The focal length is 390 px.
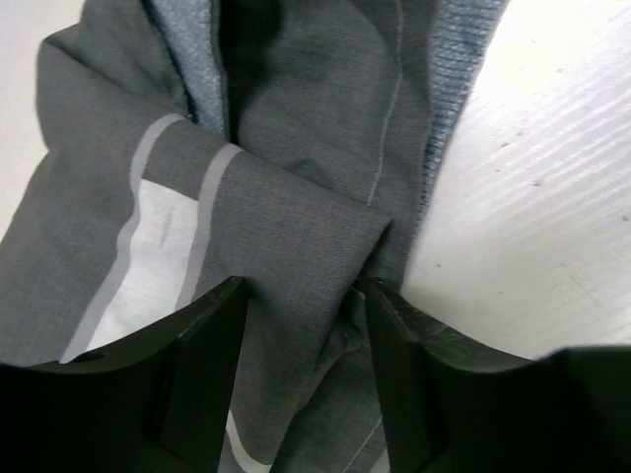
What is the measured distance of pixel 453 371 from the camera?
0.055m

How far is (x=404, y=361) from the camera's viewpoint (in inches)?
3.30

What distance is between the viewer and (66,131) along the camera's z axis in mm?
168

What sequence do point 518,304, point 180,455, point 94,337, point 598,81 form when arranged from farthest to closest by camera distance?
point 94,337, point 518,304, point 598,81, point 180,455

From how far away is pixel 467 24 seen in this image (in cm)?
12.2

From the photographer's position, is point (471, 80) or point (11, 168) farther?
point (11, 168)

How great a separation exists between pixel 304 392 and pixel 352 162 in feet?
0.279

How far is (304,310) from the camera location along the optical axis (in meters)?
0.130

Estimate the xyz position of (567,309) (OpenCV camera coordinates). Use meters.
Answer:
(0.086, 0.023, 0.132)

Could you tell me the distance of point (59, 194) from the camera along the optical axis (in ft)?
0.549

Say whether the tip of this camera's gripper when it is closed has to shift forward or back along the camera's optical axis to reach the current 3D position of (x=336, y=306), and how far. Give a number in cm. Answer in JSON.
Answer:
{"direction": "back", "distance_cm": 2.0}

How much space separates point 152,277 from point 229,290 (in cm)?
4.5

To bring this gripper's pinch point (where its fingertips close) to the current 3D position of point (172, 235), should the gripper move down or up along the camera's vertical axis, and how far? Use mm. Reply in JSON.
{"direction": "up", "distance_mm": 19}

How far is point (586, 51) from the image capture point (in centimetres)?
11.6

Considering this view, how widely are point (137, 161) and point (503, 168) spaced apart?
135 millimetres

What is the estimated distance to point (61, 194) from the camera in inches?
6.57

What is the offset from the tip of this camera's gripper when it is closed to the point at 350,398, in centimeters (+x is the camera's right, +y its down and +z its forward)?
(1.9, 4.6, 0.4)

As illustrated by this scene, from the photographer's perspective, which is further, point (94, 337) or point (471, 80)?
point (94, 337)

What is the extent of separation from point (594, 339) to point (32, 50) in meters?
0.306

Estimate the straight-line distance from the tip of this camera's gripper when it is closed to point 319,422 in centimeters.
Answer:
5.8

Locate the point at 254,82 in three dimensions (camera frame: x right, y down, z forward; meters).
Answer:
(-0.024, -0.061, 0.147)

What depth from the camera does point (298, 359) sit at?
13.3 centimetres

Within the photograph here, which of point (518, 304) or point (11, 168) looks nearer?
point (518, 304)

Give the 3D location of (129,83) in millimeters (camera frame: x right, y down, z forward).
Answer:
(-77, -65, 155)

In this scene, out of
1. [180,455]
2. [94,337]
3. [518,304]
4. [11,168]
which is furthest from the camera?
[11,168]

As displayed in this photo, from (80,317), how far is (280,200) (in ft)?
0.333
